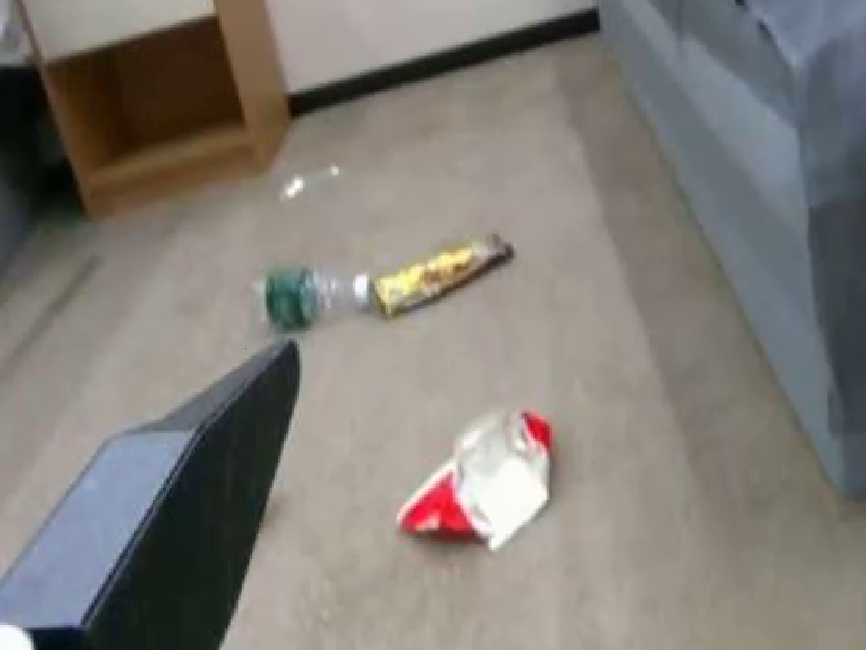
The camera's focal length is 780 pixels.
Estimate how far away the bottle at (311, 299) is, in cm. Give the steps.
Physical size ≈ 15.1 cm
Edge pixels: (263, 299), (371, 299)
Size in pixels = 371 - 263 = 108 px
Distance from the camera = focal length × physical size / size in pixels = 780 × 15.1 / 108 = 109.1 cm
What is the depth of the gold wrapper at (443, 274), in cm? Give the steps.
Physical size ≈ 20.8 cm
Edge pixels: (374, 302), (512, 247)
Size in pixels = √((512 - 374)² + (302 - 247)²) = 149 px
Distance from the camera = focal length × physical size / size in pixels = 780 × 20.8 / 149 = 108.9 cm
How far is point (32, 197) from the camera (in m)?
1.704
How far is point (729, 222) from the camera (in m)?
0.829
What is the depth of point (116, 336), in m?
1.229
